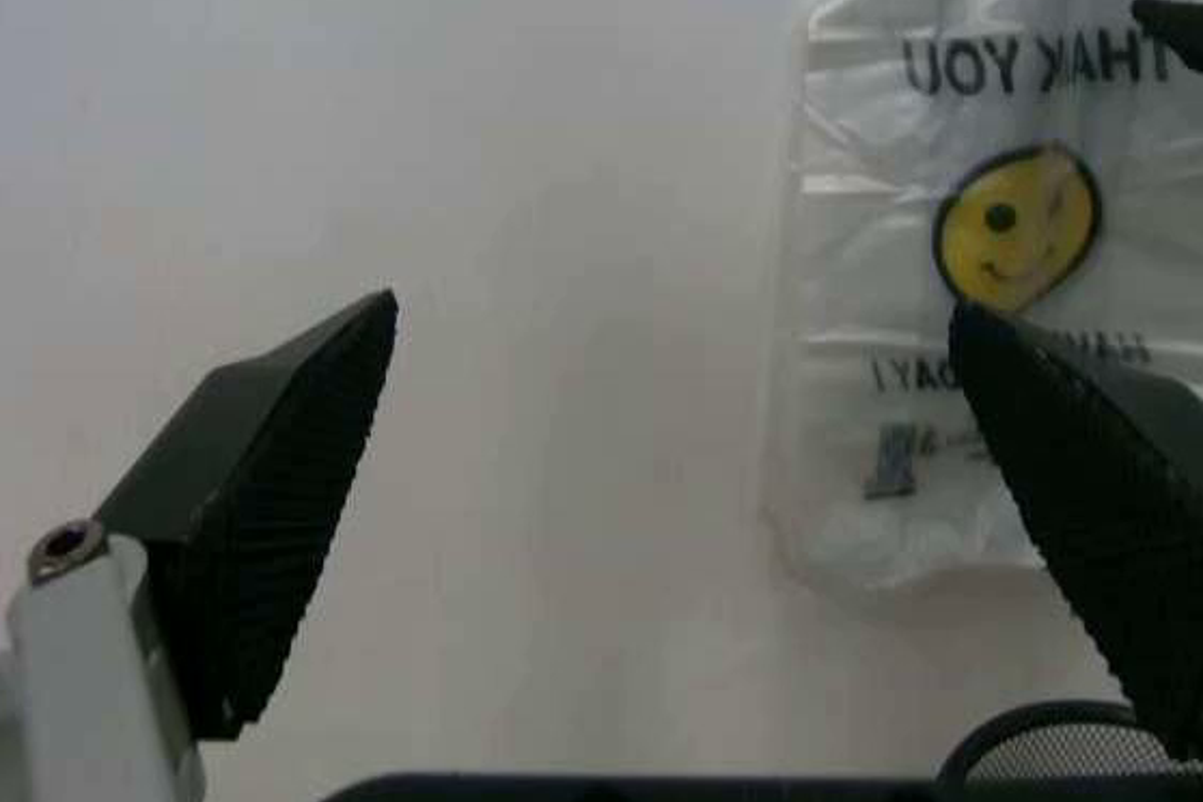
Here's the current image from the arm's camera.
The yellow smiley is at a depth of 17.5 inches.
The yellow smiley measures 4.3 inches across.
